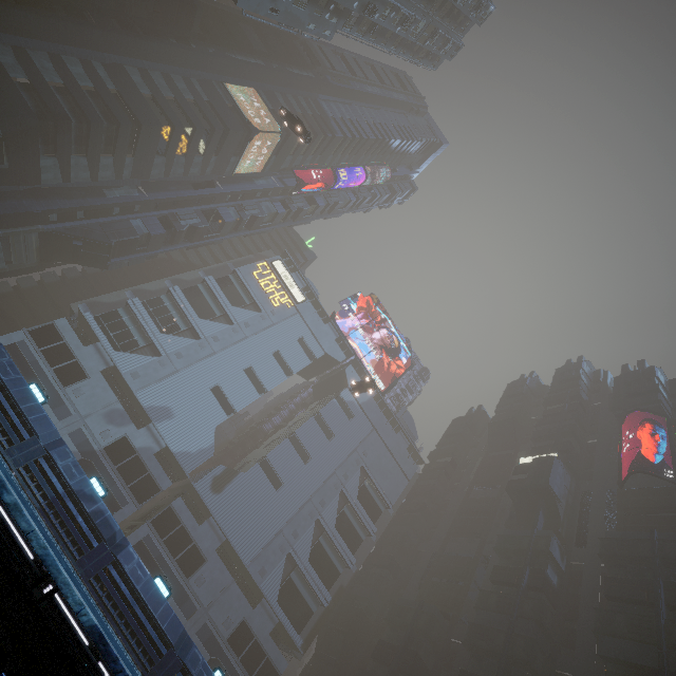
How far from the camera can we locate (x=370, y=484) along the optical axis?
191 ft

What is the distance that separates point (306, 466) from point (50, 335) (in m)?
37.3

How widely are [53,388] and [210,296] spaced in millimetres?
23634

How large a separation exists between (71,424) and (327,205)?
198ft

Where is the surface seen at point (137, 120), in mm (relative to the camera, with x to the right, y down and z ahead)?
(-22559, -24463, 38094)

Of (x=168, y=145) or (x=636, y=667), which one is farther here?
(x=168, y=145)

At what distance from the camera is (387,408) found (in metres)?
67.0

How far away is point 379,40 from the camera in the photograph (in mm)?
48531

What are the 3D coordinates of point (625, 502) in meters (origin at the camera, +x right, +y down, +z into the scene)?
(35.90, 20.49, 42.16)

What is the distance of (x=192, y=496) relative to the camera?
143 ft

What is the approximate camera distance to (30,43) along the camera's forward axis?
1308 inches

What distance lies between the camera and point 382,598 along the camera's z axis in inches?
1978

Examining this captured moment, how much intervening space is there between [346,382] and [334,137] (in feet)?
151

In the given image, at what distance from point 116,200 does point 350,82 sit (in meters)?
54.0

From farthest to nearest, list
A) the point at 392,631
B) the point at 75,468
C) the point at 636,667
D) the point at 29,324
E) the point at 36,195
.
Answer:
the point at 29,324
the point at 392,631
the point at 36,195
the point at 636,667
the point at 75,468

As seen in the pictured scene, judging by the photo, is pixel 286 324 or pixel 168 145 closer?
pixel 168 145

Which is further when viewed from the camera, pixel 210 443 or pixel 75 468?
pixel 210 443

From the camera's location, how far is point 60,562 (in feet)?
18.5

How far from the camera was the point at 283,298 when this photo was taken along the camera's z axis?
6219 cm

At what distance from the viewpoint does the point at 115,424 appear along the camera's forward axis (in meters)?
39.7

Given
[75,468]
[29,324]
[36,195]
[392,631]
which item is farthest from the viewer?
[29,324]

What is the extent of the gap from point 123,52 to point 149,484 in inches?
1979

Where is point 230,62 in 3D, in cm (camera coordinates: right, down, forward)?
(-1529, -3925, 4822)
